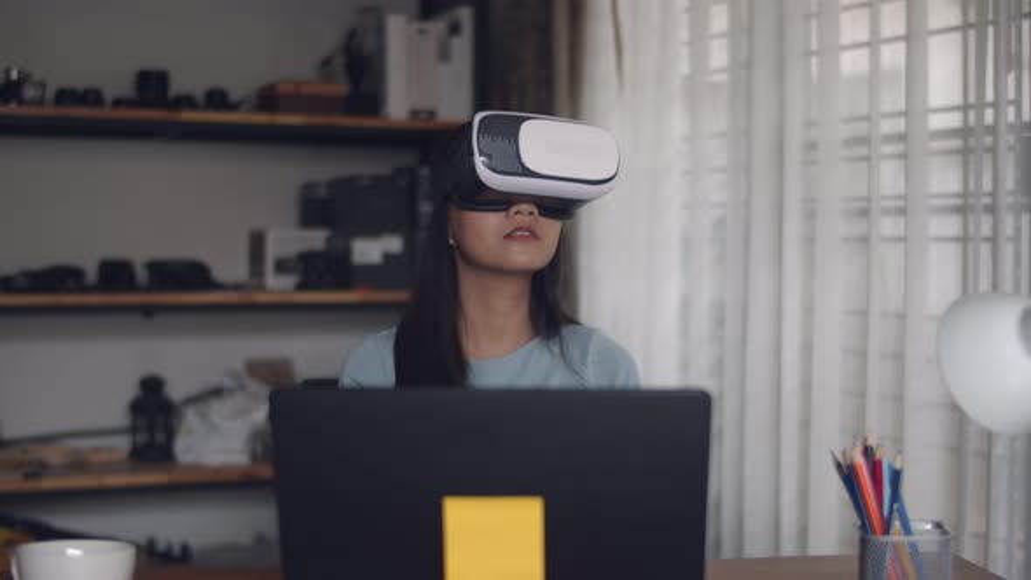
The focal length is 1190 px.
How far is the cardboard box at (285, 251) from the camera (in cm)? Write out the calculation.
Edges: (247, 246), (326, 246)
Actual span across the view ≈ 23.0 cm
Span in the image = 326 - 247 = 79 px
Distance from the camera = focal length × actual span / span in the image = 1190 × 23.0 / 79 = 346.5 cm
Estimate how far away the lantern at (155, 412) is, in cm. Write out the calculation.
Edges: (152, 373), (152, 462)
Actual span across the view ≈ 25.7 cm
Span in the image = 462 - 373 = 89 px
Distance from the camera = focal length × actual span / span in the image = 1190 × 25.7 / 89 = 343.6 cm
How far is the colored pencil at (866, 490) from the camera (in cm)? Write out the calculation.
Edges: (855, 447), (881, 536)
Actual span across the view ≈ 9.0 cm
Span in the image = √((881 - 855)² + (536 - 447)²) = 93 px
Distance from the camera = focal length × actual span / span in the image = 1190 × 9.0 / 93 = 115.2 cm
